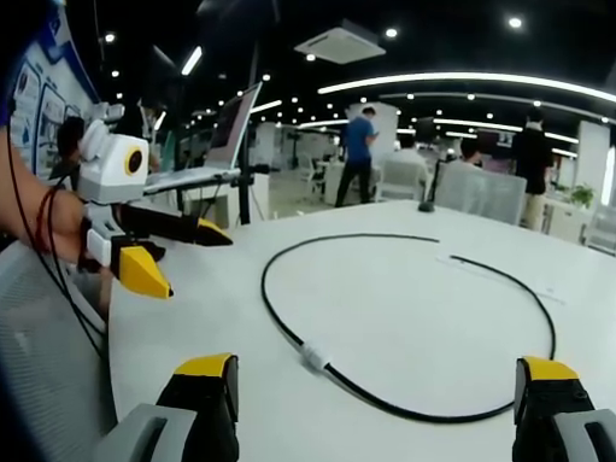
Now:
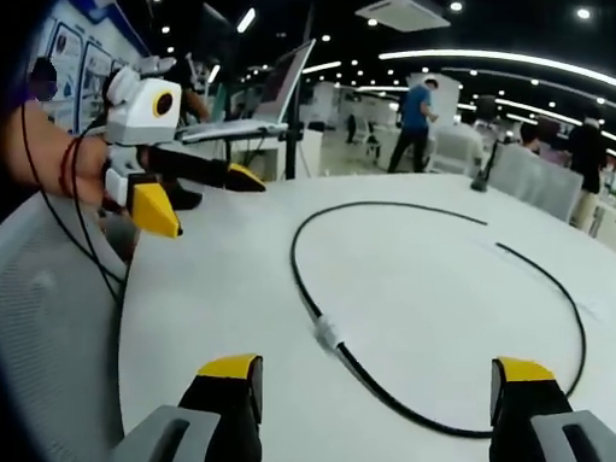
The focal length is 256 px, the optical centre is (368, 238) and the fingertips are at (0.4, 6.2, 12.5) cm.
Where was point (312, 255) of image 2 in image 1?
[283, 292]
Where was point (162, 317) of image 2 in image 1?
[146, 367]
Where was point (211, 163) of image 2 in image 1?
[182, 220]
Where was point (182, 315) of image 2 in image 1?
[168, 361]
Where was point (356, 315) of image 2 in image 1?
[334, 338]
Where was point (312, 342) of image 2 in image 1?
[298, 368]
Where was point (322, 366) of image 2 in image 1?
[313, 386]
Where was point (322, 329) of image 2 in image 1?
[306, 355]
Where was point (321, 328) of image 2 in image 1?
[305, 354]
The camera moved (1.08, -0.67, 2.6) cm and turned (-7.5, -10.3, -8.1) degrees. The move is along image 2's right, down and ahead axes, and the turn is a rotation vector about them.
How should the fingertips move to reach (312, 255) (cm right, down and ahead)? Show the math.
Same point in image 1: (283, 292)
Lens distortion: too large to triangulate
Depth by eye ≈ 35.0 cm
Right of the camera = (x − centre x) × depth / focal length = (312 − 368) × 35.0 / 256 = -7.7 cm
Down from the camera = (y − centre y) × depth / focal length = (255 − 238) × 35.0 / 256 = 2.3 cm
Offset = (right, down, depth) − fingertips = (-7.7, 2.3, 35.0) − (0.4, 6.2, 12.5) = (-8.1, -3.9, 22.5) cm
Between the fingers? no
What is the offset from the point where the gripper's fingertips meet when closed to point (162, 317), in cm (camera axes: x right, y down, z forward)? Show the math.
Same point in image 1: (146, 367)
Lens distortion: too large to triangulate
Depth by eye ≈ 19.0 cm
Right of the camera ≈ -21.2 cm
Down from the camera ≈ 8.2 cm
Offset = (right, down, depth) − fingertips = (-21.2, 8.2, 19.0) − (0.4, 6.2, 12.5) = (-21.6, 2.0, 6.5) cm
Between the fingers? no
